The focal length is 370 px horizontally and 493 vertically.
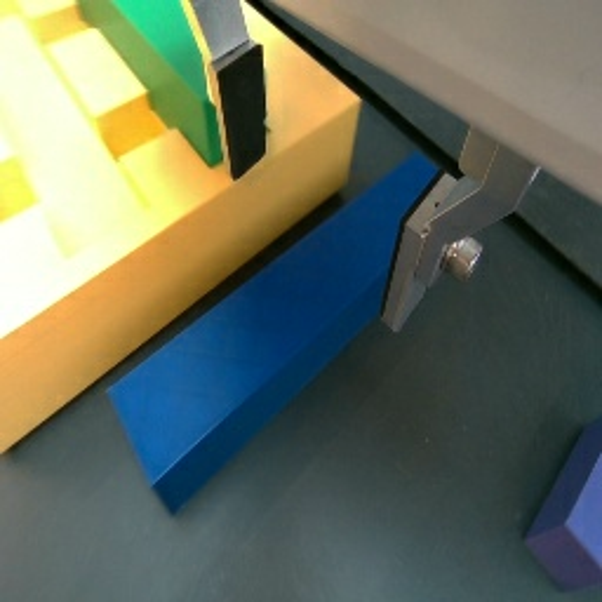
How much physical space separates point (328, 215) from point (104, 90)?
146 millimetres

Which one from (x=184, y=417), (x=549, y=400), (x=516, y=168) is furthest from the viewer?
(x=549, y=400)

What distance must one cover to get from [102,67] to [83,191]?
81 millimetres

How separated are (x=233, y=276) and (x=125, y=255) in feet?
0.24

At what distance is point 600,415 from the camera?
19.8cm

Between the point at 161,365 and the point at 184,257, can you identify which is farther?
the point at 184,257

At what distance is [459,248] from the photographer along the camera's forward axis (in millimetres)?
109

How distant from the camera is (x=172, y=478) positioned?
14.1 cm

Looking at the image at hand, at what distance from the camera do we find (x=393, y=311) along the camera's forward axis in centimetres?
12.8

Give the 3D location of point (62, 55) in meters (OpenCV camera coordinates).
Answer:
(-0.142, -0.113, 0.222)

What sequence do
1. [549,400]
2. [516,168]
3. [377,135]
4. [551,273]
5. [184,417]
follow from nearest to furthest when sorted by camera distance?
[516,168]
[184,417]
[549,400]
[551,273]
[377,135]

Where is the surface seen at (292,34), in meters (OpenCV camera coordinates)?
(-0.002, -0.197, 0.359)

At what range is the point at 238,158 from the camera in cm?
16.2

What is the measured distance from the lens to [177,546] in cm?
15.6

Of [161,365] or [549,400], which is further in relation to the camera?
[549,400]

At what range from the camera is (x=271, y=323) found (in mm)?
166

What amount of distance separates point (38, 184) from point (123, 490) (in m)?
0.12

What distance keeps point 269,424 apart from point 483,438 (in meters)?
0.11

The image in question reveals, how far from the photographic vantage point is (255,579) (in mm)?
153

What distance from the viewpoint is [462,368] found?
0.674 feet

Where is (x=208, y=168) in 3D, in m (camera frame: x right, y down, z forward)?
(-0.044, -0.050, 0.185)

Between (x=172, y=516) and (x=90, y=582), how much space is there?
0.116 feet

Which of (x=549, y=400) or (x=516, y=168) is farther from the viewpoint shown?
(x=549, y=400)
